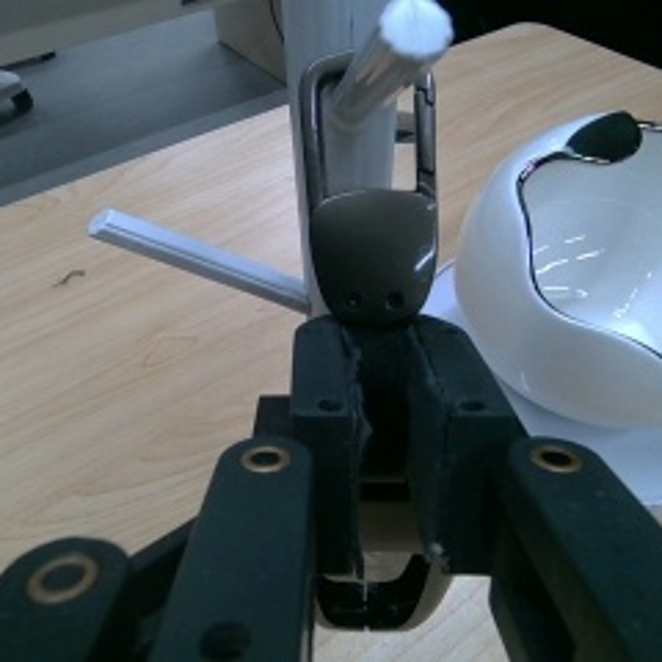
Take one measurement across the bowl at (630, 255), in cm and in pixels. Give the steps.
Physical size ≈ 12.1 cm
Opposite edges: (627, 114), (627, 426)
Size in pixels = 426 - 114 = 312 px
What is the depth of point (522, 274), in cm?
21.3
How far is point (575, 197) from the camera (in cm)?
27.8
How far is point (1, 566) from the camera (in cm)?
23.8
